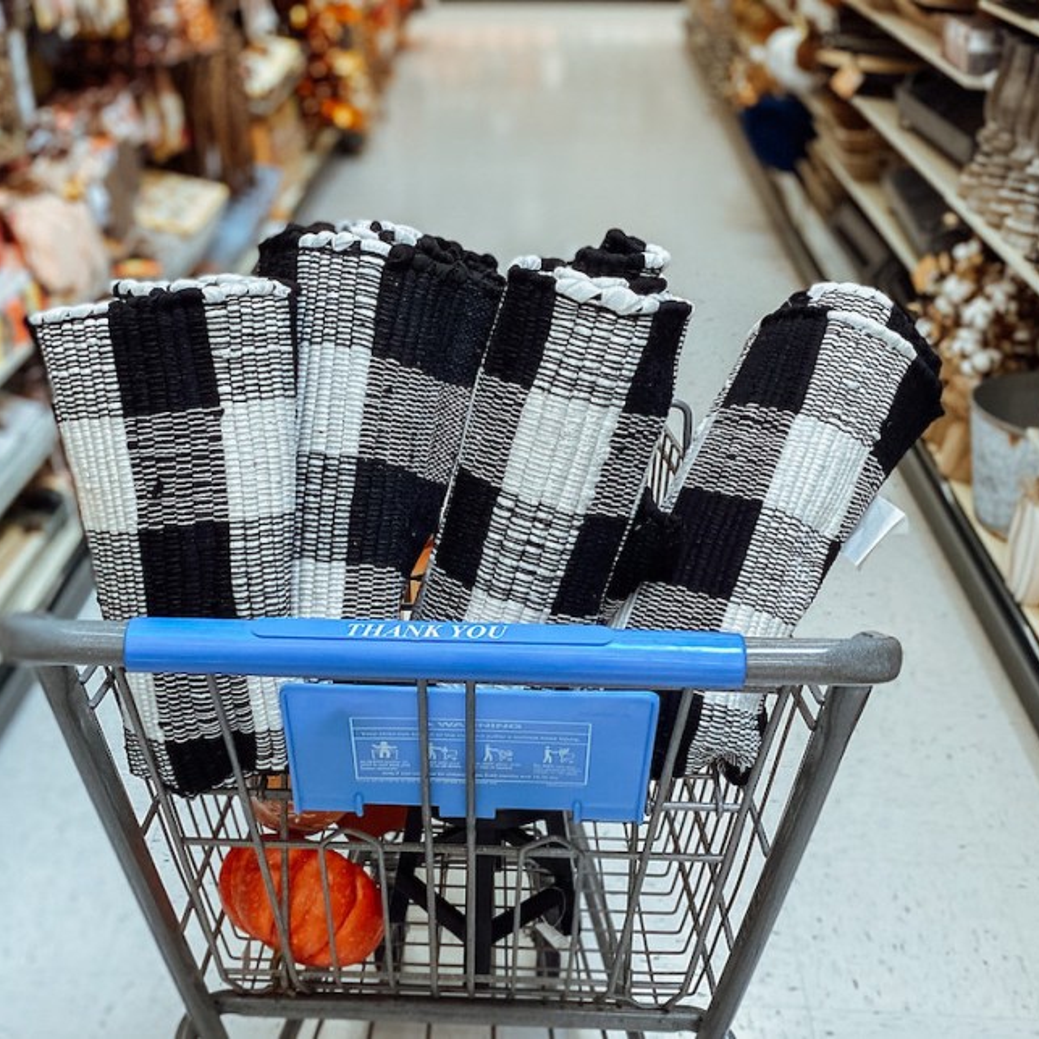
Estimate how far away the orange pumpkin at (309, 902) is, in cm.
118.5
